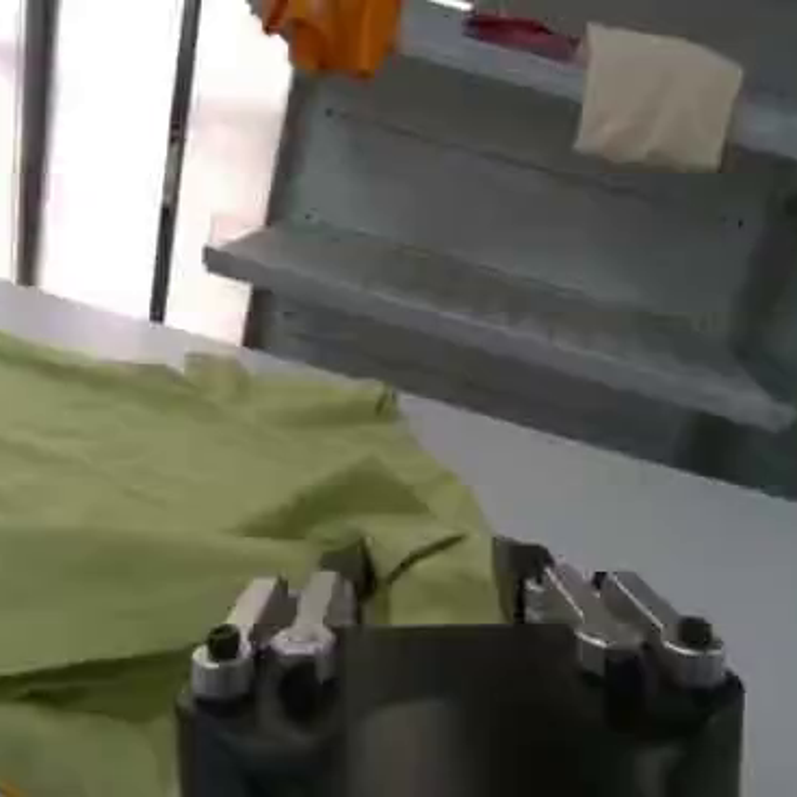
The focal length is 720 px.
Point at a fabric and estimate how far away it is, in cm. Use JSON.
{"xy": [661, 89], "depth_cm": 91.8}
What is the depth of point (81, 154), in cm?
167.3
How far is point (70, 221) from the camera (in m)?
1.731
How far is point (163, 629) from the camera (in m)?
0.262
